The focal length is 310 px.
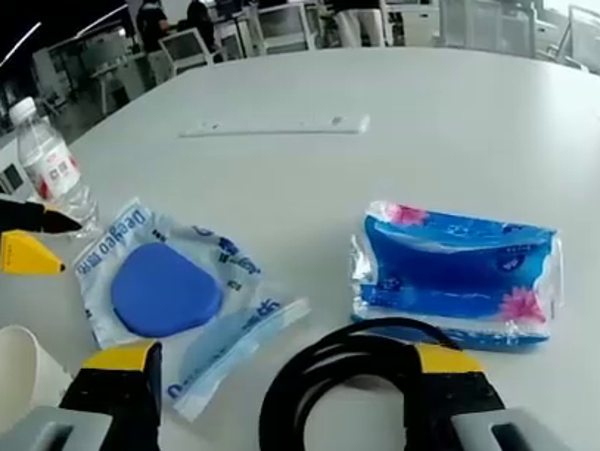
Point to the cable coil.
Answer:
(347, 417)

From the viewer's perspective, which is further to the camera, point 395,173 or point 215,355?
point 395,173

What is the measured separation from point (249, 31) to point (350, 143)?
357.6 cm

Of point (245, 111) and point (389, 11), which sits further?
point (389, 11)

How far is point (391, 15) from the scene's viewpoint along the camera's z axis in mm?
2314

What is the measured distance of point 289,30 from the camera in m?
2.253

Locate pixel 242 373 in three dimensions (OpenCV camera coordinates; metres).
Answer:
(-0.033, 0.089, 0.169)

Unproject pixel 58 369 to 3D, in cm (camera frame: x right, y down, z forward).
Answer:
(-12.2, 7.7, 11.2)

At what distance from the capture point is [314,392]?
0.493 feet

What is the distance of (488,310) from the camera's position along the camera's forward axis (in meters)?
0.163

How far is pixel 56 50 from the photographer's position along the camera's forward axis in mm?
3295

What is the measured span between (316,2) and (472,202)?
3.341 meters

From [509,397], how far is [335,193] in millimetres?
223

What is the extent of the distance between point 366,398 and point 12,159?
217.3 cm

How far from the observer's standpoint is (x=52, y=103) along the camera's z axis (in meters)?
3.517

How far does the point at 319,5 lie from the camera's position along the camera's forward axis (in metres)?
2.695

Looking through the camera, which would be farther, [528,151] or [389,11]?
[389,11]

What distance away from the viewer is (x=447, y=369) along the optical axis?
0.265 ft
